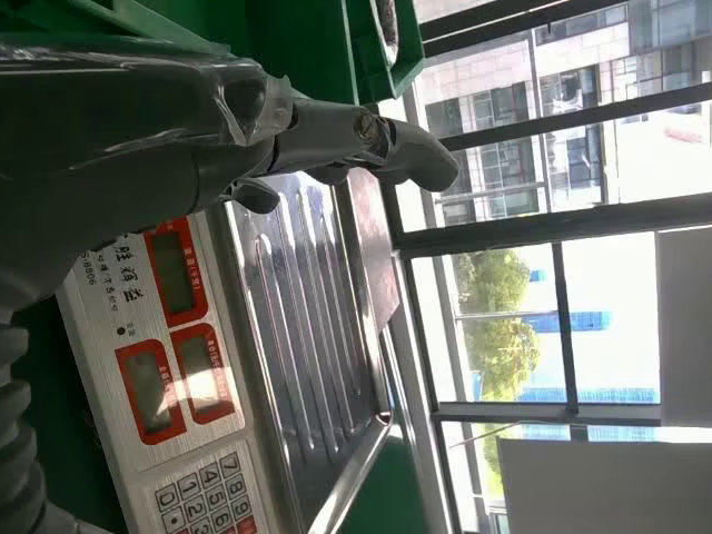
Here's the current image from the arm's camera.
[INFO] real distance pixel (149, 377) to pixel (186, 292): 56 mm.
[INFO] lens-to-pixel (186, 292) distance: 298 mm.
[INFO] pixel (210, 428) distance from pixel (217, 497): 46 mm.
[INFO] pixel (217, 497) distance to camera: 307 mm.
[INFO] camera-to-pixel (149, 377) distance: 283 mm.
